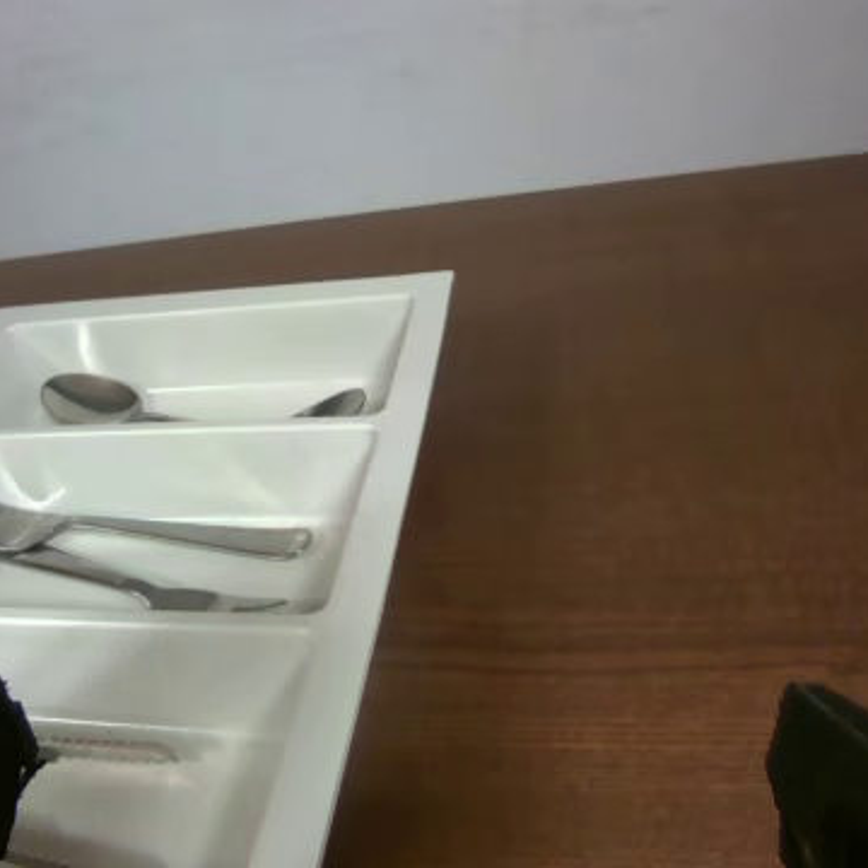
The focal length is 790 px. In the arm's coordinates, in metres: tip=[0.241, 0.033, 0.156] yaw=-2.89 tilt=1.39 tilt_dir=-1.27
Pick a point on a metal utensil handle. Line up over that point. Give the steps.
Metal utensil handle: pixel (273, 543)
Going straight down, the gripper lands: below the image
Gap right in the image ≈ -0.098 m
Gap up in the image ≈ 0.214 m
Image right, in the arm's axes = (cos(yaw), sin(yaw)) = (cos(-2.89), sin(-2.89)) = (-0.969, -0.249)
Image up, in the arm's axes = (-sin(yaw), cos(yaw)) = (0.249, -0.969)
Move = gap right × image right + gap up × image up = -0.098 × (-0.969, -0.249) + 0.214 × (0.249, -0.969) = (0.148, -0.183) m
New position = tip + move = (0.241, 0.033) + (0.148, -0.183) = (0.389, -0.150) m
Distance to move = √(0.148² + (-0.183)²) = 0.235 m
Lined up before moving (within 0.02 m)? 0.235 ≥ 0.02, so no
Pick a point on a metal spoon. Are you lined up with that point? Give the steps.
Metal spoon: pixel (88, 399)
Going straight down, the gripper lands: below the image
Gap right in the image ≈ -0.222 m
Gap up in the image ≈ 0.337 m
Image right, in the arm's axes = (cos(yaw), sin(yaw)) = (cos(-2.89), sin(-2.89)) = (-0.969, -0.249)
Image up, in the arm's axes = (-sin(yaw), cos(yaw)) = (0.249, -0.969)
Move = gap right × image right + gap up × image up = -0.222 × (-0.969, -0.249) + 0.337 × (0.249, -0.969) = (0.299, -0.271) m
New position = tip + move = (0.241, 0.033) + (0.299, -0.271) = (0.540, -0.238) m
Distance to move = √(0.299² + (-0.271)²) = 0.404 m
Lined up (within 0.02 m)? 0.404 ≥ 0.02, so no
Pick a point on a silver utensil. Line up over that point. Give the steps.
Silver utensil: pixel (10, 529)
Going straight down, the gripper lands: below the image
Gap right in the image ≈ -0.235 m
Gap up in the image ≈ 0.237 m
Image right, in the arm's axes = (cos(yaw), sin(yaw)) = (cos(-2.89), sin(-2.89)) = (-0.969, -0.249)
Image up, in the arm's axes = (-sin(yaw), cos(yaw)) = (0.249, -0.969)
Move = gap right × image right + gap up × image up = -0.235 × (-0.969, -0.249) + 0.237 × (0.249, -0.969) = (0.287, -0.171) m
New position = tip + move = (0.241, 0.033) + (0.287, -0.171) = (0.528, -0.138) m
Distance to move = √(0.287² + (-0.171)²) = 0.334 m
Lined up before moving (within 0.02 m)? 0.334 ≥ 0.02, so no
